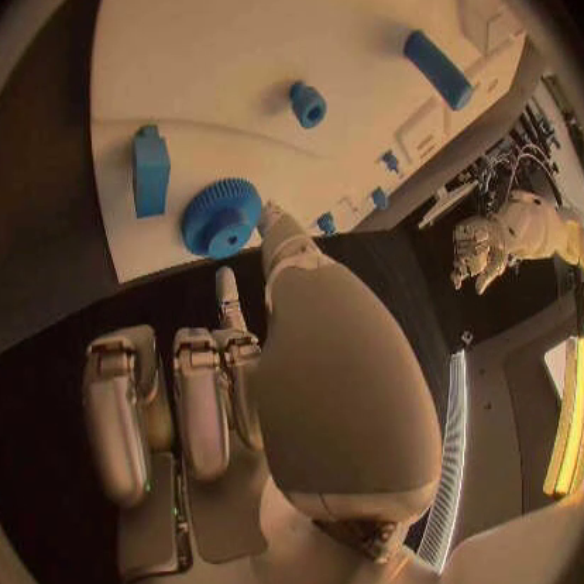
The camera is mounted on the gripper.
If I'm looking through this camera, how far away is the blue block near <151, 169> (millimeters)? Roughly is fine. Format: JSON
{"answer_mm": 51}
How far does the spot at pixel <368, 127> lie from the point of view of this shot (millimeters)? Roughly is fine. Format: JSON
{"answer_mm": 126}
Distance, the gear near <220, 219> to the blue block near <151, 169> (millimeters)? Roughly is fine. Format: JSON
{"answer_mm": 60}
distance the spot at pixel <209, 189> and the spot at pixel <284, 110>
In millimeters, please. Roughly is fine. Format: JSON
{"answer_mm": 56}
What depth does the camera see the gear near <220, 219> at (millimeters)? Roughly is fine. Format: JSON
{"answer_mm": 110}
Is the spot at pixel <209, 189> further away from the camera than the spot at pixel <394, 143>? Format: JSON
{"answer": false}
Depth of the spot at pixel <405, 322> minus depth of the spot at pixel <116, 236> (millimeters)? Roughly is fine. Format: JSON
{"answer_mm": 1238}
